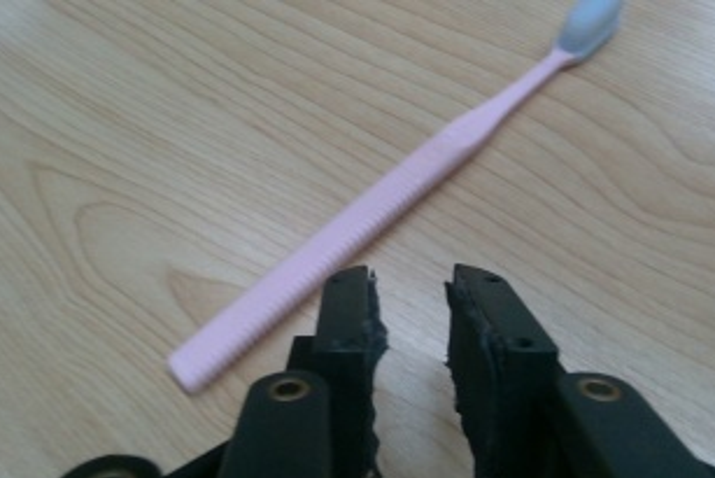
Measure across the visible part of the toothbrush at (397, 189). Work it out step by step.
Actual size ≈ 1.2 cm
Endpoints: (386, 175), (411, 205)
Size in pixels = √((411 - 386)² + (205 - 175)²) = 39 px
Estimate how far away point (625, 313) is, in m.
0.13
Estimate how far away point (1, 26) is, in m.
0.21
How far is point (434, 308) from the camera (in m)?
0.14
